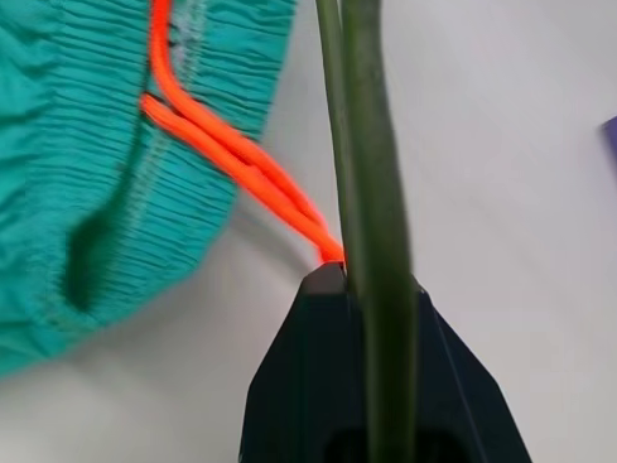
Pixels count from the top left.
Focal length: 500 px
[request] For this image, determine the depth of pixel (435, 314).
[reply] 7.3 cm
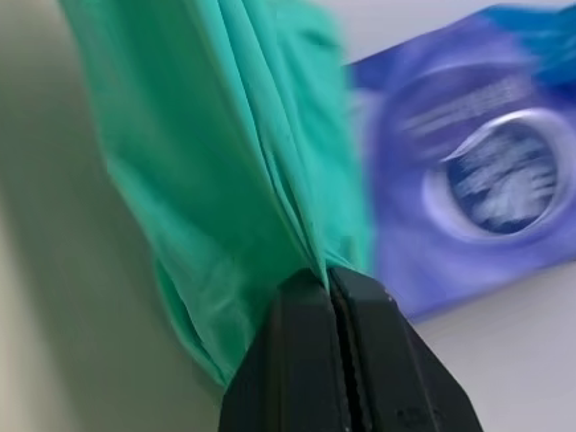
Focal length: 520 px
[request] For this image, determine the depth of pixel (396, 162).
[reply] 43.8 cm
